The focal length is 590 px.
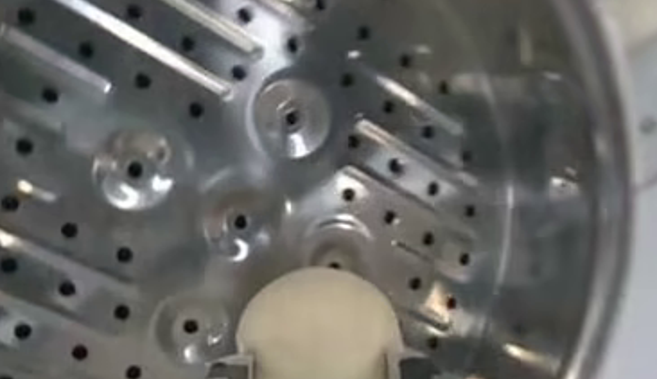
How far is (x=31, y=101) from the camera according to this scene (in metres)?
0.235

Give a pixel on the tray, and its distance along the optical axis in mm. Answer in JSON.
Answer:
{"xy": [148, 162], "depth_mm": 252}

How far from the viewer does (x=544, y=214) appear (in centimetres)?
28.8

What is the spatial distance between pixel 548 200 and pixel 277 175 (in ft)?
0.423

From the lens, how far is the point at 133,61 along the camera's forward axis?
0.248m

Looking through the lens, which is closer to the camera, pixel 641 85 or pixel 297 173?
pixel 297 173

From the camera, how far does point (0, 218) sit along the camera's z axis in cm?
23.1

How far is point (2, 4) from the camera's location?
0.228 m

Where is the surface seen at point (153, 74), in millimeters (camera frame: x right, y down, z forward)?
(-75, -48, 251)

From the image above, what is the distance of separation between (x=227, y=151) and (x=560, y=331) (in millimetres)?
170

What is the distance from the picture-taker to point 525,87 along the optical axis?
0.921 ft

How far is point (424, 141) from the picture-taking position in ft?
0.973

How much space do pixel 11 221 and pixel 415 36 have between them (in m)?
0.199

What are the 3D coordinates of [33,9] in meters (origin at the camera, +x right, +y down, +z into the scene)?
(-0.118, -0.071, 0.234)

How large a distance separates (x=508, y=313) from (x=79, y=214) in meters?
0.205

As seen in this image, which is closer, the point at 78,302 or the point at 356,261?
the point at 78,302

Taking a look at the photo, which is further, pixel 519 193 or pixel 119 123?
pixel 519 193

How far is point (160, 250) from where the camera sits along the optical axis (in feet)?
0.834

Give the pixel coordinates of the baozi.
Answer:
[315, 327]
